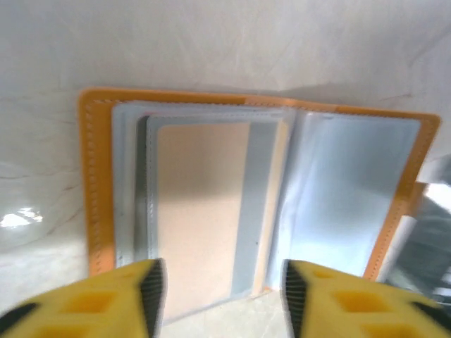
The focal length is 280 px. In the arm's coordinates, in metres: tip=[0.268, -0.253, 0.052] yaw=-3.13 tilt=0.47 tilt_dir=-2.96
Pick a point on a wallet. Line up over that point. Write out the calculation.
Wallet: at (226, 186)
Going straight down, the gripper lands at: (197, 238)
Gap right in the picture ≈ 0.013 m
Gap up in the picture ≈ 0.021 m
Picture right, in the arm's axes = (cos(yaw), sin(yaw)) = (cos(-3.13), sin(-3.13)) = (-1.000, -0.012)
Picture up, in the arm's axes = (-sin(yaw), cos(yaw)) = (0.012, -1.000)
Move = gap right * picture right + gap up * picture up = 0.013 * (-1.000, -0.012) + 0.021 * (0.012, -1.000) = (-0.013, -0.021) m
Goal = tip + move = (0.268, -0.253) + (-0.013, -0.021) = (0.255, -0.274) m
Distance to move = sqrt((-0.013)^2 + (-0.021)^2) = 0.025 m
Lined up before moving (within 0.02 m)? 0.025 >= 0.02, so no
